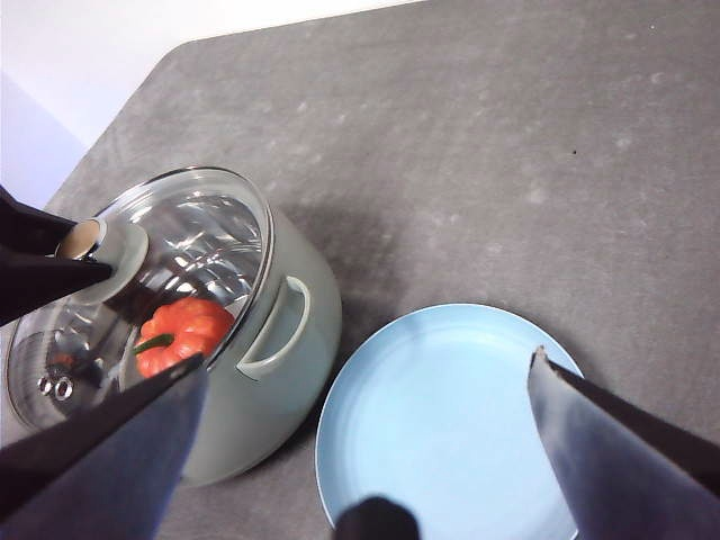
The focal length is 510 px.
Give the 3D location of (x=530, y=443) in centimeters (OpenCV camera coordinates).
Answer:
(10.9, 11.9, 34.5)

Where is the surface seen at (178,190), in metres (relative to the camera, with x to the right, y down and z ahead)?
(-0.169, -0.069, 0.451)

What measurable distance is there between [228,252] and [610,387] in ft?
1.130

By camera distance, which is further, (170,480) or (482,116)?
(482,116)

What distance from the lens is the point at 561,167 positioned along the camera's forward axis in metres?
0.462

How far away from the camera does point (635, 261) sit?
1.270 feet

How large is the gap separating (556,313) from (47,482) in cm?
37.1

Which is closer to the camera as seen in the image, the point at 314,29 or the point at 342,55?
the point at 342,55

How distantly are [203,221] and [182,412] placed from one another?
381 mm

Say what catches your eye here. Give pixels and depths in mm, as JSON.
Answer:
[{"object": "side handle", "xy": [276, 329], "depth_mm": 347}]

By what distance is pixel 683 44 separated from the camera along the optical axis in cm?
48.0

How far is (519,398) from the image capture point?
0.364 m

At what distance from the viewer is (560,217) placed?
43.4 centimetres

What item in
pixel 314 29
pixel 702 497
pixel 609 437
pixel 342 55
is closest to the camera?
pixel 702 497

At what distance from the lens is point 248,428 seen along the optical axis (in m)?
0.362

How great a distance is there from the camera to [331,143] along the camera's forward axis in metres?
0.619

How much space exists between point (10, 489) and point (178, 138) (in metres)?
0.785

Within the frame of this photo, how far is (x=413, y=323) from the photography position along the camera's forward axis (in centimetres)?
41.3
